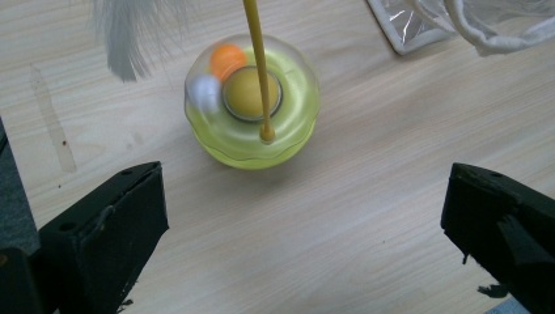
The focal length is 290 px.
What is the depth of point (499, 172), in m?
0.254
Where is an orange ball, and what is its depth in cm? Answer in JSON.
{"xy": [227, 60], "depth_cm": 18.4}
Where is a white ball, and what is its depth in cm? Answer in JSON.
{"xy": [206, 92], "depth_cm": 17.6}
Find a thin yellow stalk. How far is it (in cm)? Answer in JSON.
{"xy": [259, 58], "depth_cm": 14.0}
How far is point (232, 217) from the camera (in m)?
0.220
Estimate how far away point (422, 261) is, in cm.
23.2
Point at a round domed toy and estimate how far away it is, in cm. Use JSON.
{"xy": [253, 111], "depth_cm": 17.3}
